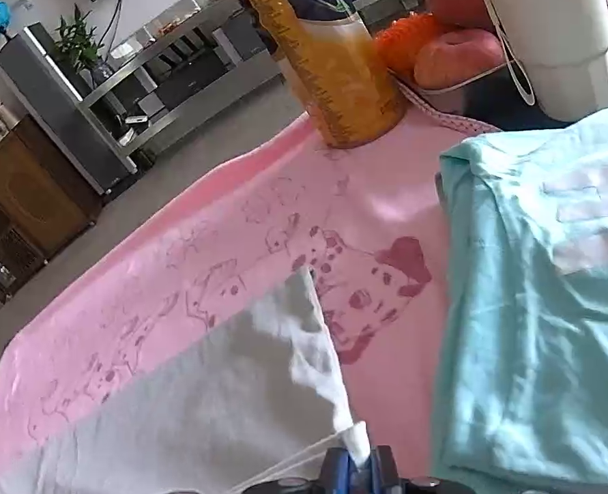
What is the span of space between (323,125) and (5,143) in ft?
6.73

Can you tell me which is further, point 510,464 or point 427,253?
point 427,253

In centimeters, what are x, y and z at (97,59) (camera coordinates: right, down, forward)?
(-95.4, -89.0, 209.1)

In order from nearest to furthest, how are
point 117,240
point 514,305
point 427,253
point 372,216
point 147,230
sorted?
point 514,305 < point 427,253 < point 372,216 < point 147,230 < point 117,240

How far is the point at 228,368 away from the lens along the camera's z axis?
0.32 metres

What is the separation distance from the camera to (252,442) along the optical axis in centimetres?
26.1

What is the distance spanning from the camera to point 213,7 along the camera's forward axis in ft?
6.60

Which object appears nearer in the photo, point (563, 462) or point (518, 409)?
point (563, 462)

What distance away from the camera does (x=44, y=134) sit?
213.8 cm

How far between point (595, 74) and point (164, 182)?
1.92 metres

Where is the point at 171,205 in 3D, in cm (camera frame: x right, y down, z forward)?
(-15.3, -5.2, 57.5)

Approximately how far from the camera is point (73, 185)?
7.276 feet

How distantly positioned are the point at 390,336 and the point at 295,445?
78mm

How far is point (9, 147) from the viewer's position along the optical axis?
197.7 cm

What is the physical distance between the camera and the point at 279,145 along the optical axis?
54.3cm

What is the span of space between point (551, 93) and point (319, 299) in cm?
23.0

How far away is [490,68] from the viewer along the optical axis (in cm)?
37.6

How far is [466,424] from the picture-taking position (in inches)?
6.83

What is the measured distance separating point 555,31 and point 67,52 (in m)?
2.29

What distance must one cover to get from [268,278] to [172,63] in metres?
2.12

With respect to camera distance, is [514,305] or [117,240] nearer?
[514,305]

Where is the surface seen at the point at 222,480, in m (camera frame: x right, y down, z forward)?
(-0.047, 0.123, 0.251)

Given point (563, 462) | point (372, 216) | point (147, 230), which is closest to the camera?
point (563, 462)
